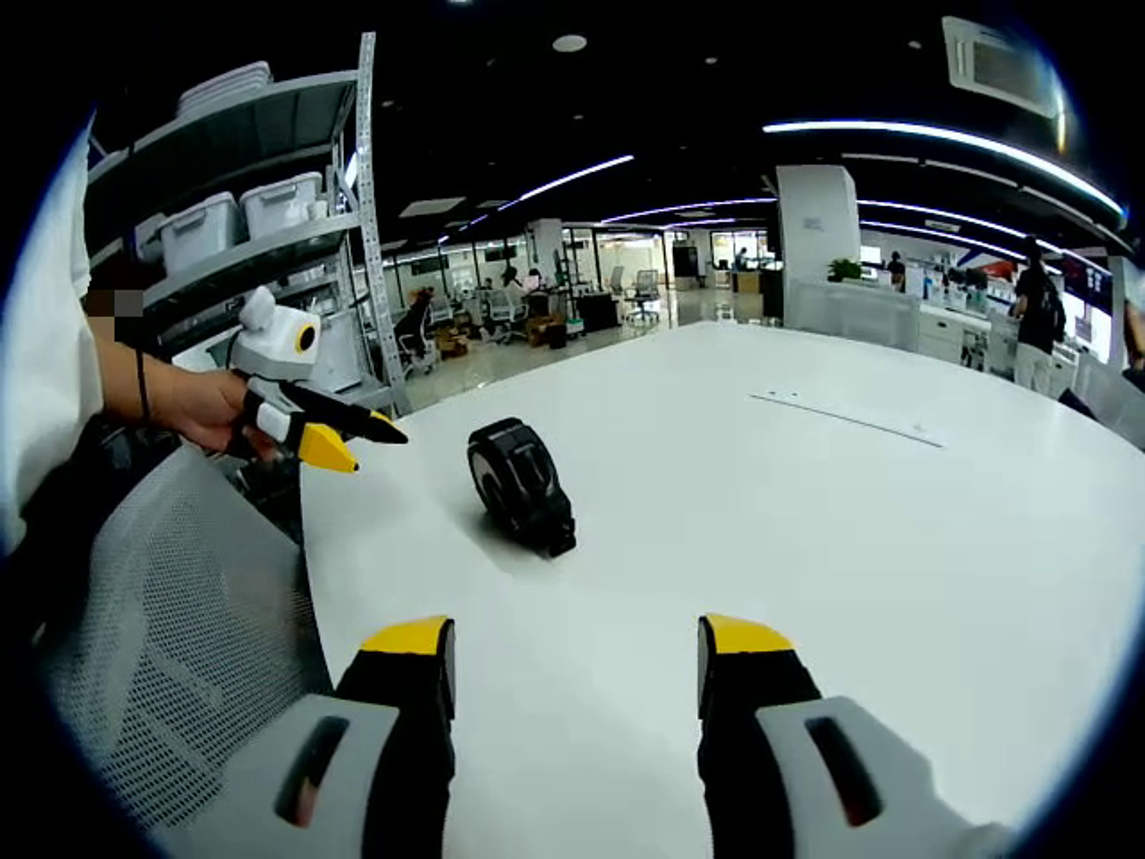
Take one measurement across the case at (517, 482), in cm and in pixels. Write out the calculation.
True size: about 10.3 cm
Opposite edges: (493, 422), (544, 550)
Size in the image = sqrt((544 - 493)^2 + (550 - 422)^2) = 138 px
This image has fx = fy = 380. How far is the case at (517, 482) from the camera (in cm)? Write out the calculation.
Distance from the camera = focal length * true size / size in the image = 380 * 10.3 / 138 = 28.4 cm
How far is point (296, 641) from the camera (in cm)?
20.1
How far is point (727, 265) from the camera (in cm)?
507.9
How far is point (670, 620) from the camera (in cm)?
20.3
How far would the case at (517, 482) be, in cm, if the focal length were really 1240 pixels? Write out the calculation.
Distance from the camera = focal length * true size / size in the image = 1240 * 10.3 / 138 = 92.6 cm
